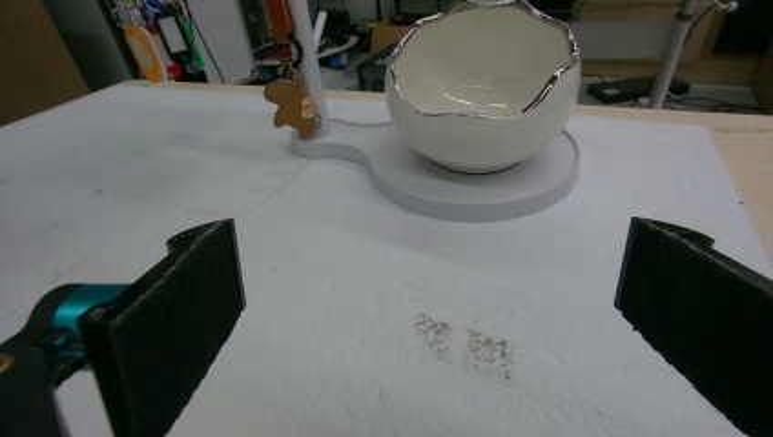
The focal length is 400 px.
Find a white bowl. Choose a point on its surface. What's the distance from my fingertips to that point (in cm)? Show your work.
Where the fingertips would meet: at (417, 241), depth ≈ 11.2 cm
White bowl: at (484, 68), depth ≈ 31.9 cm
Forward = object depth − fingertip depth = 31.9 − 11.2 = 20.7 cm
Right of the fingertips ≈ 7.0 cm
Down from the fingertips ≈ -12.7 cm
Straight-line distance = √(forward² + right² + down²) = √(20.7² + 7.0² + (-12.7)²) = 25.3 cm
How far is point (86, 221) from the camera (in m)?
0.31
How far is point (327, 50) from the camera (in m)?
2.86
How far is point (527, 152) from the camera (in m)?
0.27
